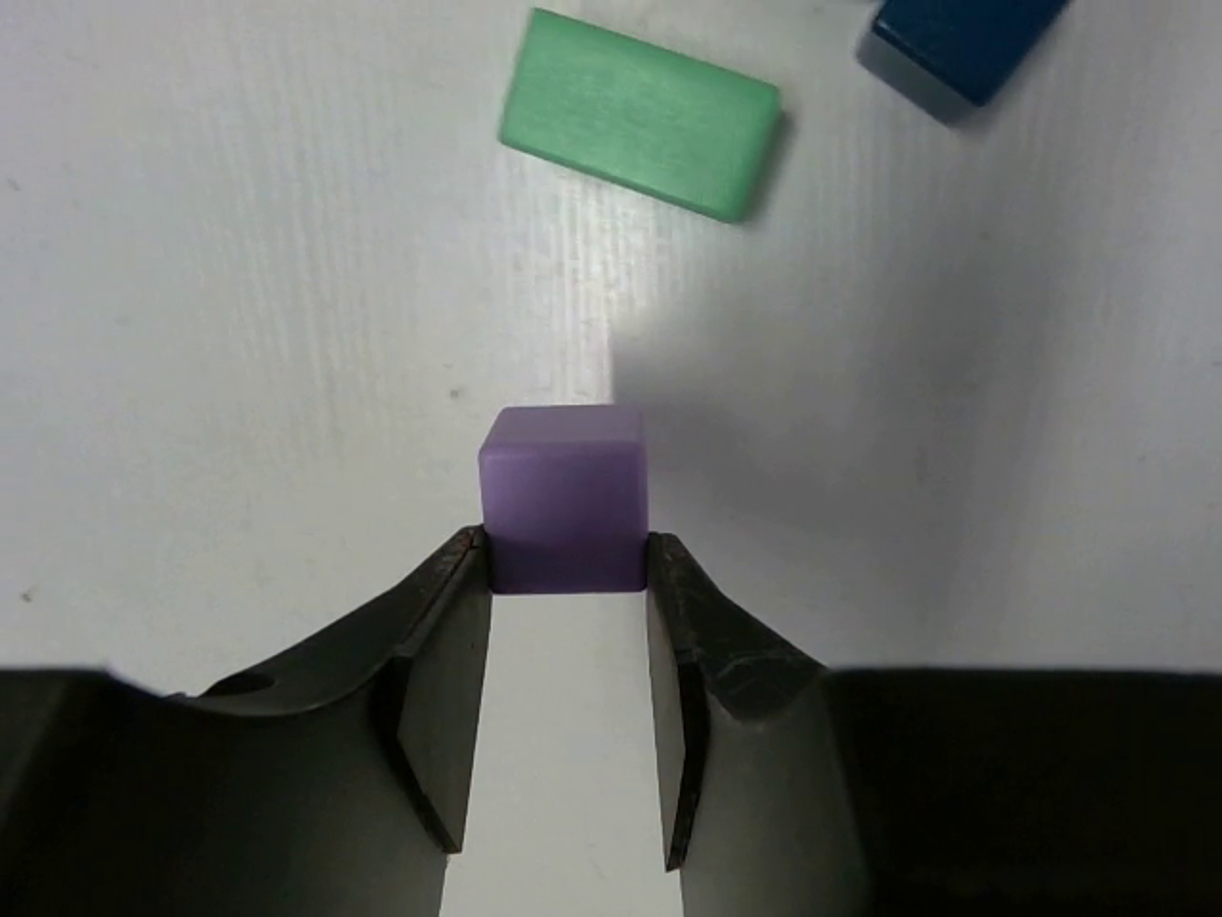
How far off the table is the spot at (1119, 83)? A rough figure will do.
Approximately 0.00m.
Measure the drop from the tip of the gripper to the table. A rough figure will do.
Approximately 0.08m.
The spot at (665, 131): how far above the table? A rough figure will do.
Approximately 0.03m.
